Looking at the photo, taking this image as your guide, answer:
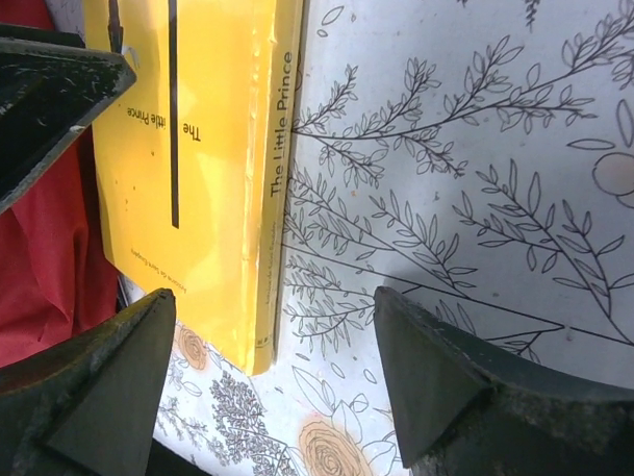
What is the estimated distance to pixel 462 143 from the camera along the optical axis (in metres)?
0.126

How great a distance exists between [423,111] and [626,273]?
64mm

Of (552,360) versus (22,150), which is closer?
(552,360)

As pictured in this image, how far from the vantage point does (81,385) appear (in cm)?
7.6

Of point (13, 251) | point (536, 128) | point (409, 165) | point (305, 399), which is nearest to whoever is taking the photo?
point (536, 128)

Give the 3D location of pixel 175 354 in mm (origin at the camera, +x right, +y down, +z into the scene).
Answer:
(-88, 72, 272)

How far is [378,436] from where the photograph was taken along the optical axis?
0.560 feet

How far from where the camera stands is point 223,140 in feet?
0.554

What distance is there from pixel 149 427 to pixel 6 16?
0.279 meters

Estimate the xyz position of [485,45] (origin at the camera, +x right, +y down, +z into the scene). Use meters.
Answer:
(0.042, -0.048, 0.116)

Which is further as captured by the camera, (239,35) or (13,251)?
(13,251)

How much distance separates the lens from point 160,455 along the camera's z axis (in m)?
0.325

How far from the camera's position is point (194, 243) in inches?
7.86

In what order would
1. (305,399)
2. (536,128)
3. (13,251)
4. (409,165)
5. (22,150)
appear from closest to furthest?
(536,128)
(409,165)
(22,150)
(305,399)
(13,251)

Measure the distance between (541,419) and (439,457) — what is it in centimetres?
4.2

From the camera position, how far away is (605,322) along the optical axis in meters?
0.113

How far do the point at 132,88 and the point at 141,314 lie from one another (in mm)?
139

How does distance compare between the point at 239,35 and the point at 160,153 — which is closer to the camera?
the point at 239,35

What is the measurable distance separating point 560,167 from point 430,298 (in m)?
0.052

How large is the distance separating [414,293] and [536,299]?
0.036 m

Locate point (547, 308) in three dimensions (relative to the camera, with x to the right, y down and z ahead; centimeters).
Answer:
(5.9, 1.8, 12.1)

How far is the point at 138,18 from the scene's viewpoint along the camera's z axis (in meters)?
0.190

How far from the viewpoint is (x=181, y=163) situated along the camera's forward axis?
0.628ft
